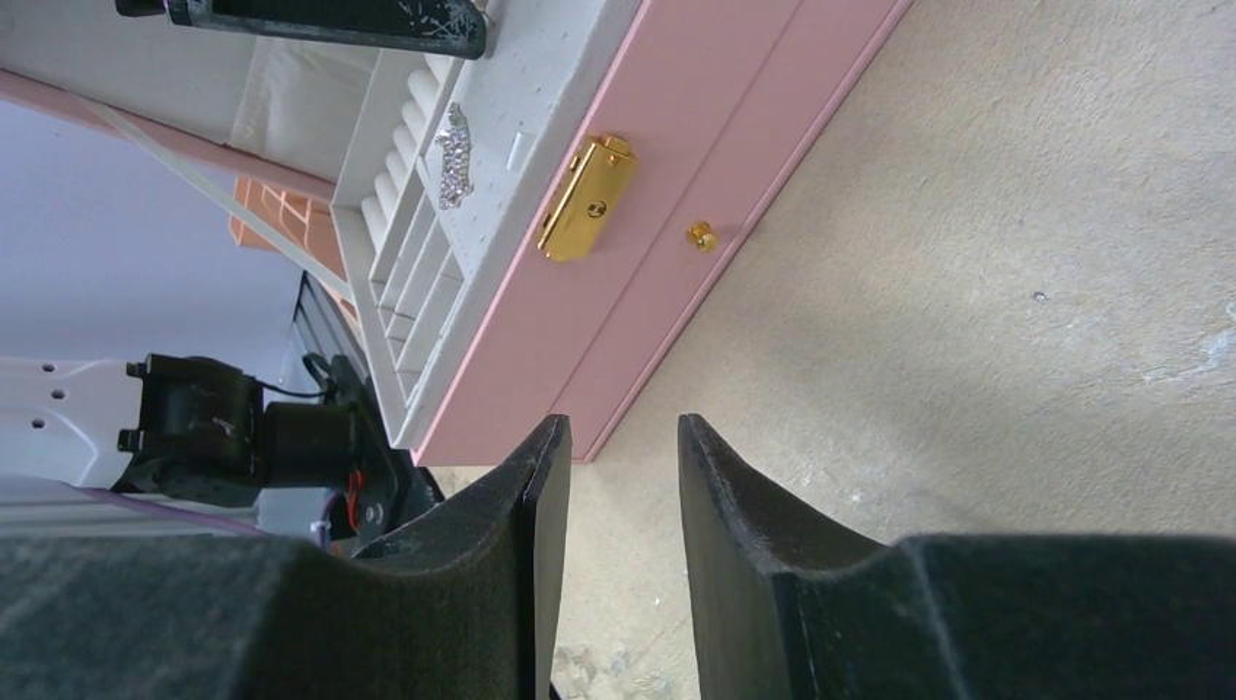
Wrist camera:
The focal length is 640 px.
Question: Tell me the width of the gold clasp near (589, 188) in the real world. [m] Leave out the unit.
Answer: 0.016

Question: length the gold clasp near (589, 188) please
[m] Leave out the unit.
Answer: 0.037

